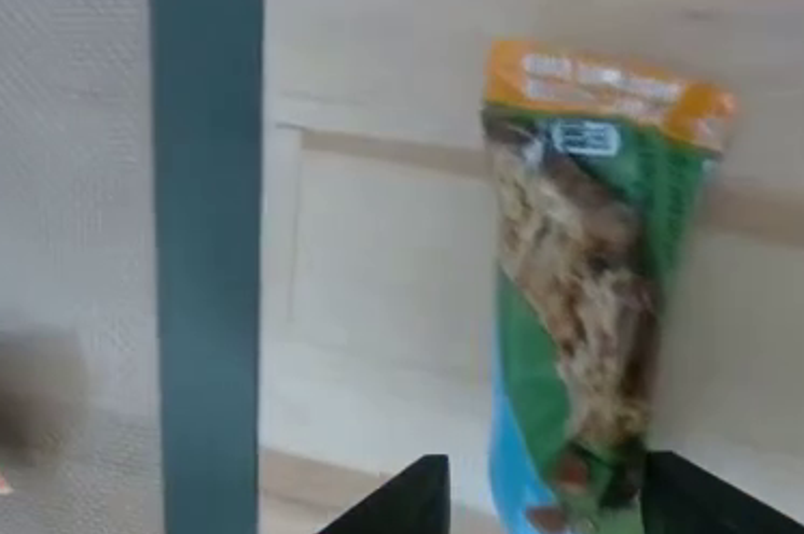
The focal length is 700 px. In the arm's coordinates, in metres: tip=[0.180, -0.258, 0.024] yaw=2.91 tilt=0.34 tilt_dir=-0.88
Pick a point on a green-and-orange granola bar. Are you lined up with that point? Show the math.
Green-and-orange granola bar: pixel (580, 341)
Spot straight below the gripper: (561, 474)
Gap right in the image ≈ 0.003 m
Gap up in the image ≈ 0.022 m
Image right, in the arm's axes = (cos(yaw), sin(yaw)) = (cos(2.91), sin(2.91)) = (-0.973, 0.230)
Image up, in the arm's axes = (-sin(yaw), cos(yaw)) = (-0.230, -0.973)
Move = gap right × image right + gap up × image up = 0.003 × (-0.973, 0.230) + 0.022 × (-0.230, -0.973) = (-0.008, -0.021) m
New position = tip + move = (0.180, -0.258) + (-0.008, -0.021) = (0.172, -0.279) m
Distance to move = √((-0.008)² + (-0.021)²) = 0.022 m
Lined up (within 0.02 m)? 0.022 ≥ 0.02, so no
